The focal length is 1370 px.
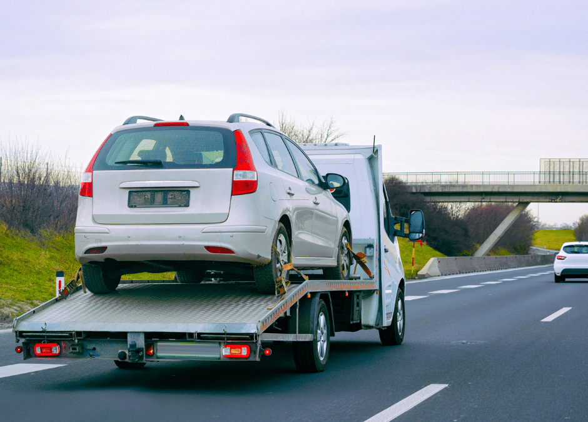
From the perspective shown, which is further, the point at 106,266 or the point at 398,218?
the point at 398,218

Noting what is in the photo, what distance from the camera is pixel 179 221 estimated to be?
10.9 meters

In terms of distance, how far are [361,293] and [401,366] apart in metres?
1.78

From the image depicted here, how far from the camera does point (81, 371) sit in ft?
43.8

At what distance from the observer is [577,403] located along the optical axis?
10.6 metres

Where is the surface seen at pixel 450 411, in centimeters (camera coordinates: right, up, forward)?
(114, -147, 999)

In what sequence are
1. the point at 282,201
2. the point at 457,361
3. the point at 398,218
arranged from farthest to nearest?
the point at 398,218 > the point at 457,361 > the point at 282,201

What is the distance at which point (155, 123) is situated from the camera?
38.5 feet

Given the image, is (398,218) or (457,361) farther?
(398,218)

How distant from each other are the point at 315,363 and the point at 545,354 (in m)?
3.90

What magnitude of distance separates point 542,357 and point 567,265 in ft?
107

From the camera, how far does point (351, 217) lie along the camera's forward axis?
16.7 meters

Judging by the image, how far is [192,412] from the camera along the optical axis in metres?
9.78

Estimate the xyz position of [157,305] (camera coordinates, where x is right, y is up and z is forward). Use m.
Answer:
(-1.16, -0.80, 11.58)

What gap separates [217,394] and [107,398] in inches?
35.9

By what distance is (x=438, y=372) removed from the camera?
13.3 meters

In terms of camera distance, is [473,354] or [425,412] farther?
[473,354]

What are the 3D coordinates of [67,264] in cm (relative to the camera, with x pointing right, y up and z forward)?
(-553, -131, 3330)

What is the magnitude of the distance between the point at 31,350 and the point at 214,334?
5.70 feet

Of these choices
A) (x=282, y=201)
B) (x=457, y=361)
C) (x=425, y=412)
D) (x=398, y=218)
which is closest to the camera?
(x=425, y=412)

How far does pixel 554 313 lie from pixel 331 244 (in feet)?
39.8

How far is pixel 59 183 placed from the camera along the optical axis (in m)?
38.2

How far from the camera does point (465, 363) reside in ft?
47.2
